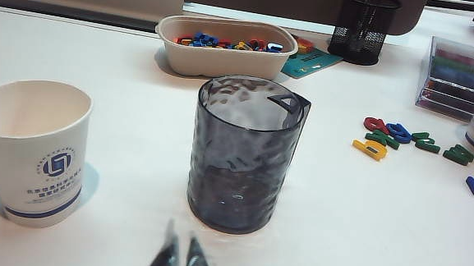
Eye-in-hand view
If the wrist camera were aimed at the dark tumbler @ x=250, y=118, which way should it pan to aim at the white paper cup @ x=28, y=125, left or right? left
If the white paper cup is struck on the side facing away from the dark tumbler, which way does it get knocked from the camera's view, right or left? right
